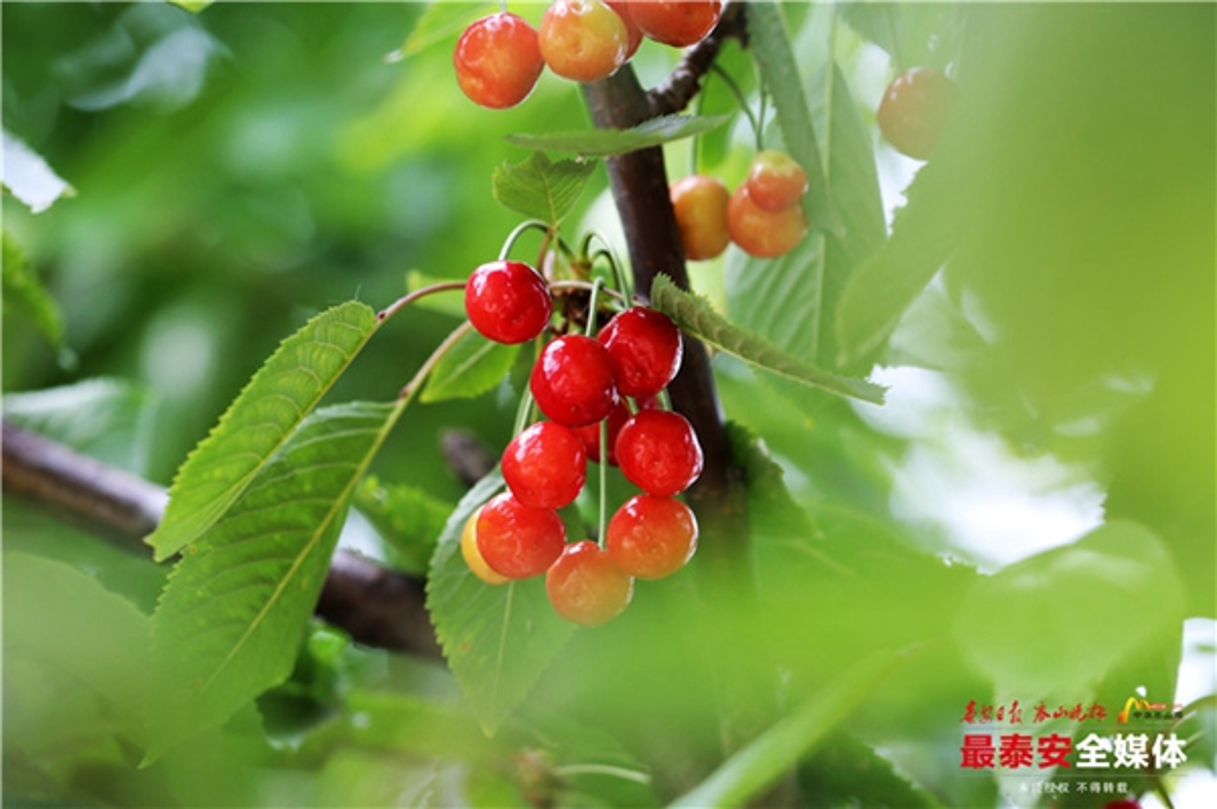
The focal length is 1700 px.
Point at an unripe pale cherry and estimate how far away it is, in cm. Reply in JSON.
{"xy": [497, 61], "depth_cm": 37.8}
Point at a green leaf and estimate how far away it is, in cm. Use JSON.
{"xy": [256, 574], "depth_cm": 42.2}
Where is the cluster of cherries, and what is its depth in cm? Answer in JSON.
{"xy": [575, 434], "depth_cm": 37.2}
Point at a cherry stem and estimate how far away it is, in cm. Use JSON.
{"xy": [603, 485], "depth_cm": 39.0}
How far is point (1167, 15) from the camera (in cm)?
23.1
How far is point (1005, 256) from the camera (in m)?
0.223
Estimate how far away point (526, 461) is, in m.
0.369
